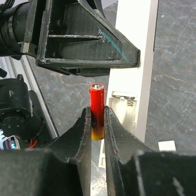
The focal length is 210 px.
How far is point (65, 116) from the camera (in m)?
0.467
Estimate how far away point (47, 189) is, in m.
0.038
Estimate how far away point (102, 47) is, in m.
0.172
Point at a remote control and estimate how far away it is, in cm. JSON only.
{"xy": [136, 44], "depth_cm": 16.4}
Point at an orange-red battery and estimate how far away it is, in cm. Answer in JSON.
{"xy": [97, 102], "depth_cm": 13.8}
